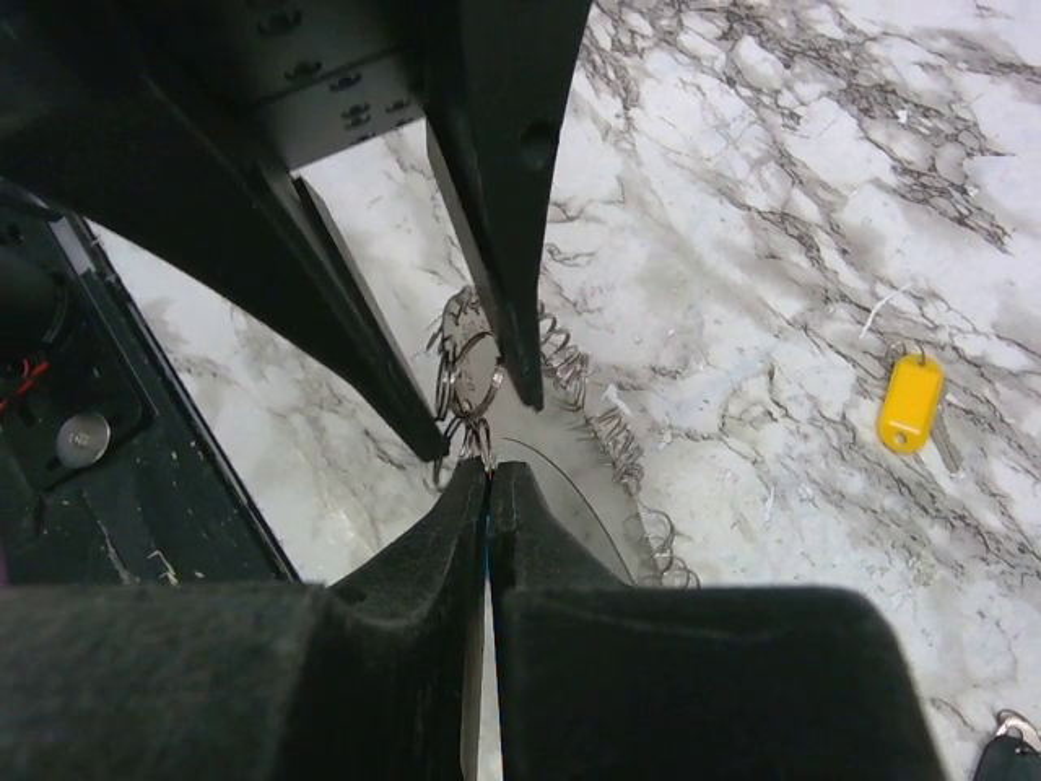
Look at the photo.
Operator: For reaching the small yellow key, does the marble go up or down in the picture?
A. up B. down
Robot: B. down
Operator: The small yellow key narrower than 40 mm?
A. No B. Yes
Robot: B. Yes
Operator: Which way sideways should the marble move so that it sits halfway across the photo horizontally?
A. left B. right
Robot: A. left
